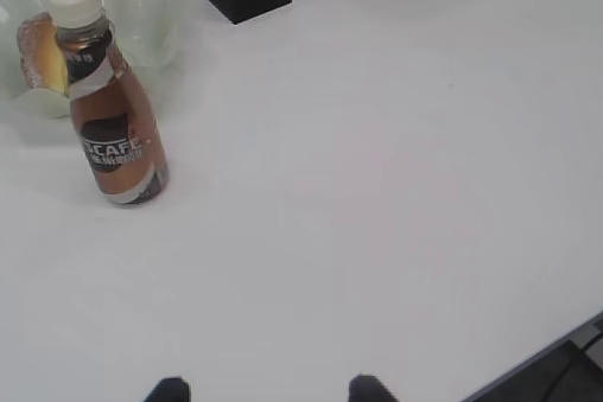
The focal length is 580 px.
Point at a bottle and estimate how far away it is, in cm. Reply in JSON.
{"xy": [112, 113], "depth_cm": 39.9}
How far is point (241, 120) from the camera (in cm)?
52.2
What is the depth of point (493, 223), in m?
0.433
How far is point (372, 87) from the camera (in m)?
0.535
